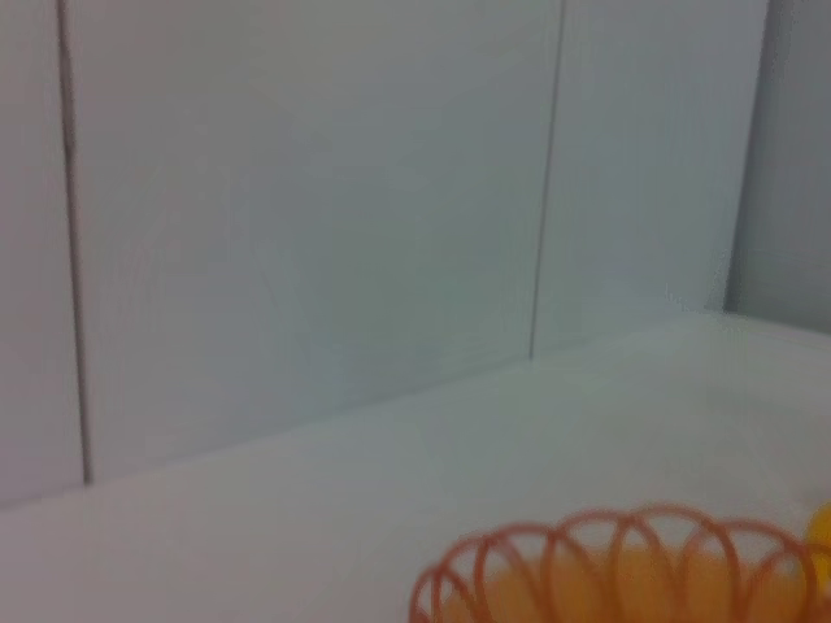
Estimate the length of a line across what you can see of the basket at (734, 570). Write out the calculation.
Actual size ≈ 15.2 cm
Edge pixels: (438, 563), (813, 563)
Apparent size = 813 - 438 = 375 px
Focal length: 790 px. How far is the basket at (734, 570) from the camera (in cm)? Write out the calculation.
Depth = focal length * actual size / apparent size = 790 * 15.2 / 375 = 32.0 cm
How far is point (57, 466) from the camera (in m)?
0.423
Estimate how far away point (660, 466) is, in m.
0.493
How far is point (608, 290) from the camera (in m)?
0.754
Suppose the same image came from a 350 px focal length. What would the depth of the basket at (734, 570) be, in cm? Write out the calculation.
Depth = focal length * actual size / apparent size = 350 * 15.2 / 375 = 14.2 cm
